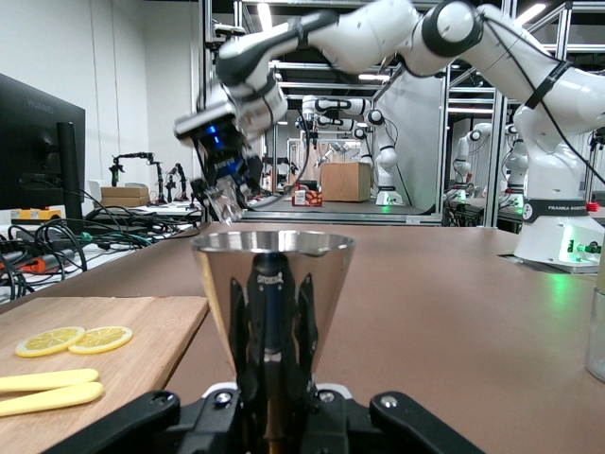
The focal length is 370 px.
The depth of point (481, 29) is 64.0 cm.
The depth at point (328, 366) is 36.7 cm.
A straight line from point (213, 323) to point (481, 29) would be 66.1 cm long.
Relative to the camera, point (28, 327) sits at a depth of 40.3 cm.
Of point (213, 323) and point (535, 79), the more distant from the viewpoint is point (535, 79).
Relative to the camera, point (60, 151) sits at a depth of 98.6 cm.
Relative to the camera, point (442, 147) sits at a depth of 209.9 cm.
